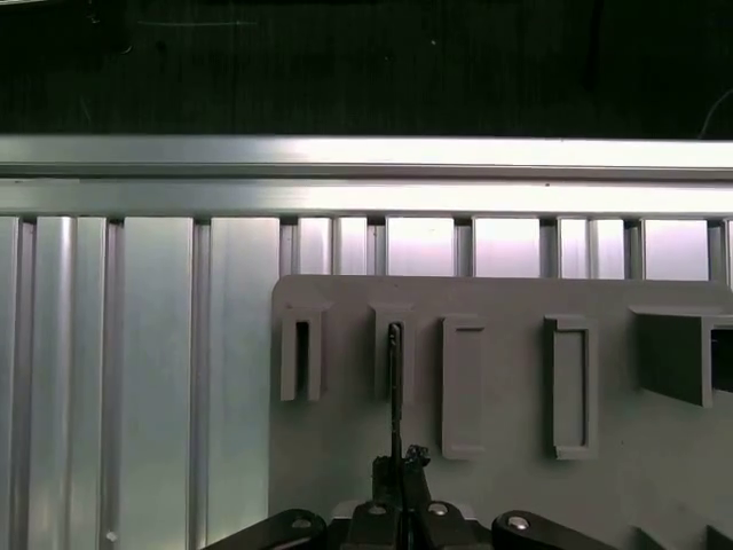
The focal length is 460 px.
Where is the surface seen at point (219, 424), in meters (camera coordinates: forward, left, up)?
(0.201, 0.065, -0.064)

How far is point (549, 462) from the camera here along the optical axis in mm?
198

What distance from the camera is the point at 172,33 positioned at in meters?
1.015

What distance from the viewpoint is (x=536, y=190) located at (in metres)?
0.209

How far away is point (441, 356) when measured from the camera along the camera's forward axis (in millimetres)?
197

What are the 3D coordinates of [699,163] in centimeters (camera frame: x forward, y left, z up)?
(21.0, -15.6, 5.5)

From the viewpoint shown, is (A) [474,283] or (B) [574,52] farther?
(B) [574,52]

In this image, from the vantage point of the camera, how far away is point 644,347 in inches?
7.60

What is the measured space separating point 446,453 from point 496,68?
104.3 cm

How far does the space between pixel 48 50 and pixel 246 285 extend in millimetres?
1171

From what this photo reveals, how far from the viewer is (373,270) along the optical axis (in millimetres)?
207

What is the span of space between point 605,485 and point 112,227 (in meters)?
0.249

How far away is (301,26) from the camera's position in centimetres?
102.1

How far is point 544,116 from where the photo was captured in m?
1.023

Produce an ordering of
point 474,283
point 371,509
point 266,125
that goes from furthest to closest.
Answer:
point 266,125, point 474,283, point 371,509

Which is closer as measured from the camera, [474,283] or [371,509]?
[371,509]

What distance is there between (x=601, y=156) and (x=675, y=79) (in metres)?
1.100

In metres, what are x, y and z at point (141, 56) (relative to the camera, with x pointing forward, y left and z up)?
(1.014, 0.505, 0.507)

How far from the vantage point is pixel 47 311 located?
7.92 inches

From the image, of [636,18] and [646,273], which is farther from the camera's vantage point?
[636,18]

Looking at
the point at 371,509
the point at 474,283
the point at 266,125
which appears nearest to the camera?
the point at 371,509

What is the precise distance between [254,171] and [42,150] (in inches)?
3.75

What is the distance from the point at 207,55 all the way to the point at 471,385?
1.069 m
